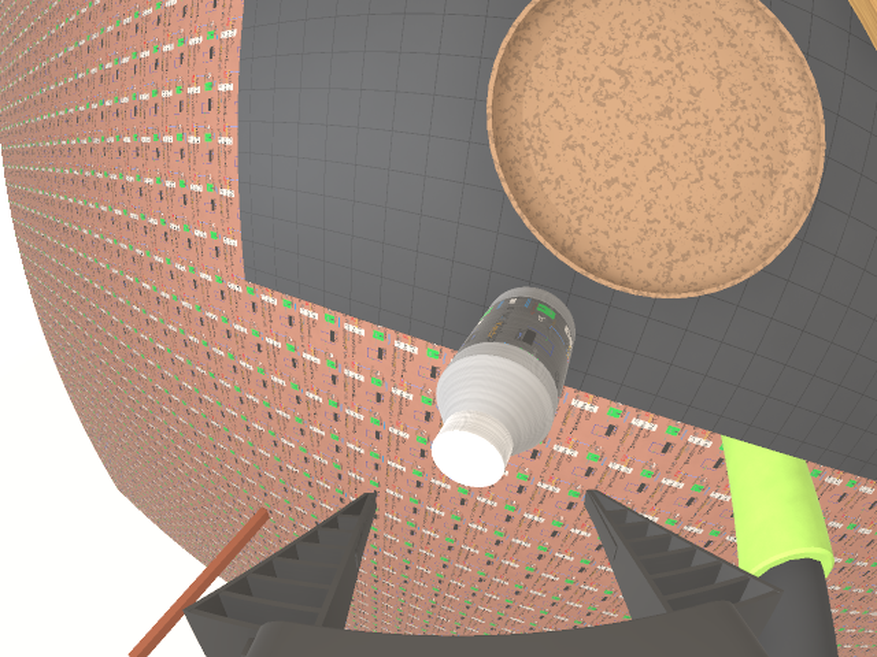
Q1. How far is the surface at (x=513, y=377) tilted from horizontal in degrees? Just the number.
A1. 57

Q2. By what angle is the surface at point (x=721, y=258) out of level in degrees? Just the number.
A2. 31

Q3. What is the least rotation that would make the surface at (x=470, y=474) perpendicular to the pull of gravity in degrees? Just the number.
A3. 0

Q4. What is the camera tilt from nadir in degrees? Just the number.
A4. 36

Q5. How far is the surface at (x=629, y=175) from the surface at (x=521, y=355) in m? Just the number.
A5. 0.106

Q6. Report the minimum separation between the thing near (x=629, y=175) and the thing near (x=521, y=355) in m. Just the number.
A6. 0.026

